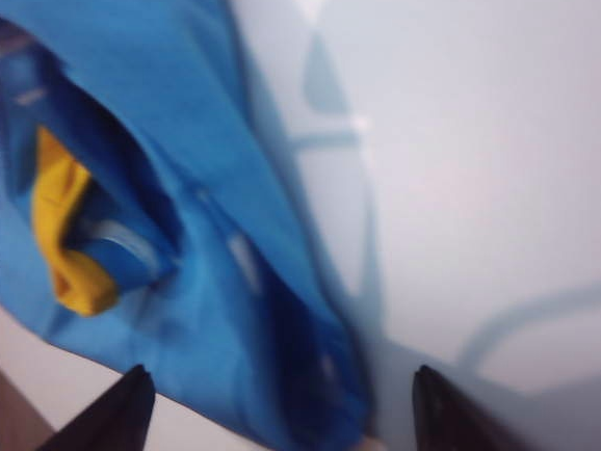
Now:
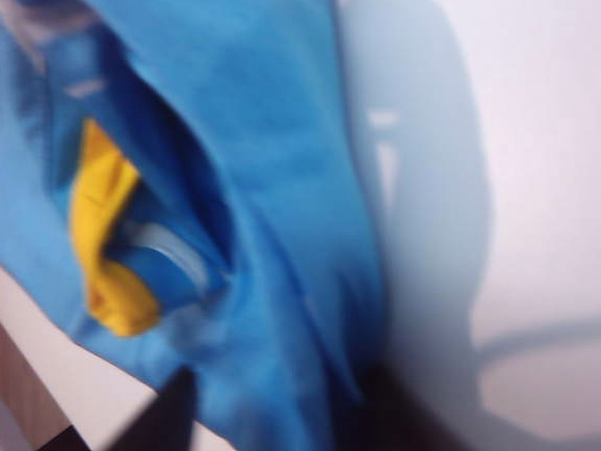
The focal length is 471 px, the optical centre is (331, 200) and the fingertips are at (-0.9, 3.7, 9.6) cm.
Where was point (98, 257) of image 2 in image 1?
[59, 247]
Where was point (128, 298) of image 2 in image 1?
[88, 280]
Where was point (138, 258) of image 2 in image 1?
[95, 247]
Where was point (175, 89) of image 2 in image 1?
[101, 87]
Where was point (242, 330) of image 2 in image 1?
[197, 309]
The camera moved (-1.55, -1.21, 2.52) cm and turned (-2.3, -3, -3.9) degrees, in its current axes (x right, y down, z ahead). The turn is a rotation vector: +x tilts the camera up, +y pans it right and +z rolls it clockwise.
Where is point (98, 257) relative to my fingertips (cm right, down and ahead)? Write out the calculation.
Match in image 1: (59, 247)
Lens distortion: small
Without the rotation = (59, 247) rotated by (2.3, 3, 3.9) degrees = (90, 210)
Disparity in y = 210 - 257 = -47 px
Pixels from centre = 210 - 200 = 10 px
Depth = (focal length × move down - pixels from centre × move ahead) / disparity = (471 × (-1.21) - 10 × 2.52) / (-47) = (-569.91 - 25.2) / (-47) = -595.11 / (-47) = 12.7 cm
Right of the camera = (x - centre x) × depth / focal length = (98 - 331) × 12.7 / 471 = -6.3 cm
Down from the camera = (y - centre y) × depth / focal length = (257 - 200) × 12.7 / 471 = 1.5 cm
Offset = (right, down, depth) - fingertips = (-6.3, 1.5, 12.7) - (-0.9, 3.7, 9.6) = (-5.4, -2.2, 3.1) cm
If I closed now, would that point be between the fingertips? no
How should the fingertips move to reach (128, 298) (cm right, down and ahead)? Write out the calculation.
Match in image 1: (88, 280)
Lens distortion: small
Without the rotation = (88, 280) rotated by (2.3, 3, 3.9) degrees = (116, 244)
Disparity in y = 244 - 298 = -54 px
Pixels from centre = 244 - 200 = 44 px
Depth = (focal length × move down - pixels from centre × move ahead) / disparity = (471 × (-1.21) - 44 × 2.52) / (-54) = (-569.91 - 110.88) / (-54) = -680.79 / (-54) = 12.6 cm
Right of the camera = (x - centre x) × depth / focal length = (128 - 331) × 12.6 / 471 = -5.4 cm
Down from the camera = (y - centre y) × depth / focal length = (298 - 200) × 12.6 / 471 = 2.6 cm
Offset = (right, down, depth) - fingertips = (-5.4, 2.6, 12.6) - (-0.9, 3.7, 9.6) = (-4.5, -1.1, 3.0) cm
If I closed now, would that point be between the fingertips? no
